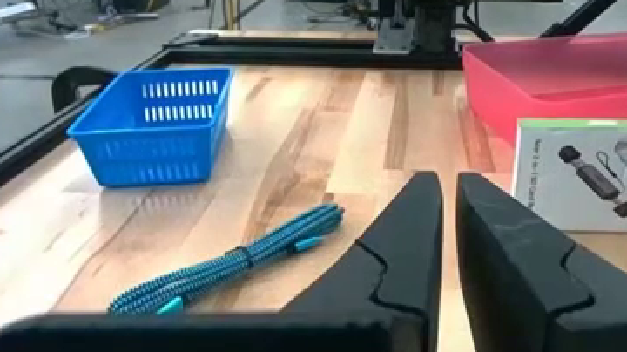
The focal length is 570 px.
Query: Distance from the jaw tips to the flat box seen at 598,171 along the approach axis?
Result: roughly 30.0 centimeters
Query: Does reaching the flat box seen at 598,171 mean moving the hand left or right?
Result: right
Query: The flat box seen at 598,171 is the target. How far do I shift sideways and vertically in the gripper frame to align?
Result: 14.7 centimeters to the right and 15.0 centimeters down
